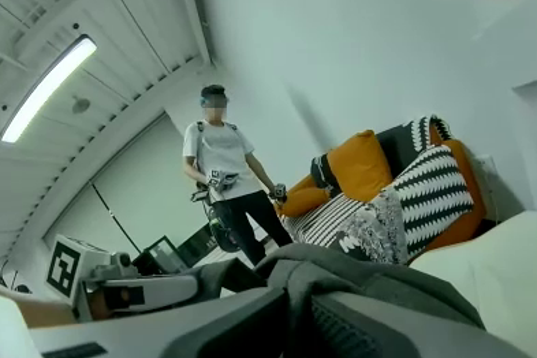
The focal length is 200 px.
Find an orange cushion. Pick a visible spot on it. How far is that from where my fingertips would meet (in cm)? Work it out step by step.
Where the fingertips would meet: at (283, 284), depth ~ 10.7 cm
Orange cushion: at (302, 201), depth ~ 170.0 cm
Ahead = object depth - fingertip depth = 170.0 - 10.7 = 159.3 cm
Right of the fingertips ~ 6.3 cm
Down from the fingertips ~ 5.8 cm
Distance = sqrt(ahead**2 + right**2 + down**2) = sqrt(159.3**2 + 6.3**2 + 5.8**2) = 159.5 cm
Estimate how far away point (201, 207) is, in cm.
305.5
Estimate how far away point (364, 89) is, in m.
0.962
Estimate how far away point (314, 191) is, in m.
1.699
